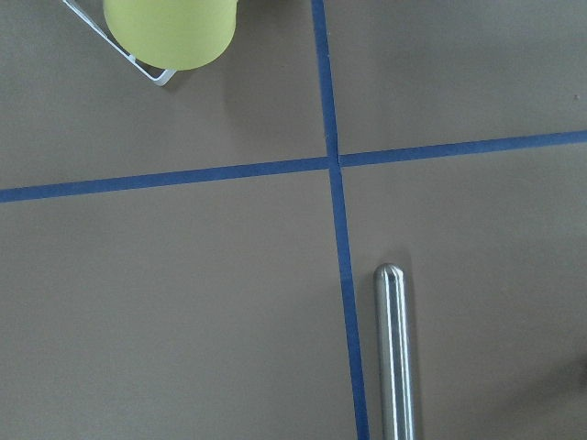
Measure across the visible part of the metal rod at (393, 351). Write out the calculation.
True span ≈ 2.5 cm
Edges: (379, 352), (410, 350)
Apparent span = √((410 − 379)² + (352 − 350)²) = 31 px
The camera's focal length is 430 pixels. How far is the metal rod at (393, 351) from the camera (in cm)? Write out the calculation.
Distance from the camera = focal length × true span ÷ apparent span = 430 × 2.5 ÷ 31 = 34.7 cm
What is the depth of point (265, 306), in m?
0.33
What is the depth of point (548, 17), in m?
0.34
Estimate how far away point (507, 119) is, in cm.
34.3
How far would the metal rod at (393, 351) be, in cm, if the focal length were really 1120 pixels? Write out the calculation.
Distance from the camera = focal length × true span ÷ apparent span = 1120 × 2.5 ÷ 31 = 90.3 cm
